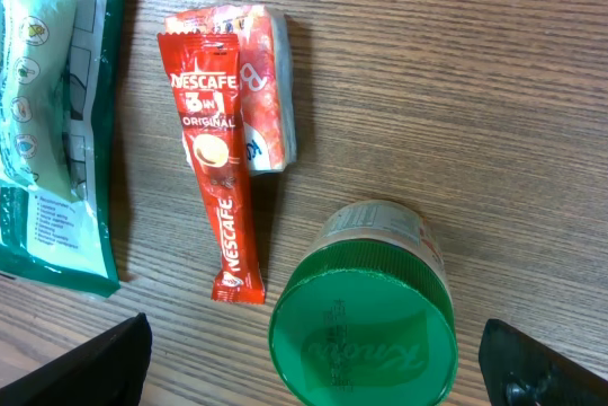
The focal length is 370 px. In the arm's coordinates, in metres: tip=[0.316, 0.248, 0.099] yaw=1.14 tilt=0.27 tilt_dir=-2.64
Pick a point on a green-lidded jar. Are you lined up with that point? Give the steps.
Green-lidded jar: pixel (361, 336)
Where the gripper would land: (332, 288)
Offset right in the picture ≈ 0.010 m
Offset up in the picture ≈ -0.017 m
Picture right, in the arm's axes = (cos(yaw), sin(yaw)) = (cos(1.14), sin(1.14)) = (0.418, 0.909)
Picture up, in the arm's axes = (-sin(yaw), cos(yaw)) = (-0.909, 0.418)
Move = offset right × picture right + offset up × picture up = 0.010 × (0.418, 0.909) + (-0.017) × (-0.909, 0.418) = (0.020, 0.002) m
Target = tip + move = (0.316, 0.248) + (0.020, 0.002) = (0.336, 0.250) m
Length of the move = √(0.020² + 0.002²) = 0.02010 m
Lined up (within 0.02 m)? 0.02010 ≥ 0.02, so no
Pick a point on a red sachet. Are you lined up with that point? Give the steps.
Red sachet: pixel (199, 55)
Where the gripper would land: (332, 288)
Offset right in the picture ≈ -0.065 m
Offset up in the picture ≈ 0.078 m
Picture right, in the arm's axes = (cos(yaw), sin(yaw)) = (cos(1.14), sin(1.14)) = (0.418, 0.909)
Picture up, in the arm's axes = (-sin(yaw), cos(yaw)) = (-0.909, 0.418)
Move = offset right × picture right + offset up × picture up = -0.065 × (0.418, 0.909) + 0.078 × (-0.909, 0.418) = (-0.098, -0.026) m
Target = tip + move = (0.316, 0.248) + (-0.098, -0.026) = (0.218, 0.222) m
Length of the move = √((-0.098)² + (-0.026)²) = 0.101 m
Lined up (within 0.02 m)? 0.101 ≥ 0.02, so no
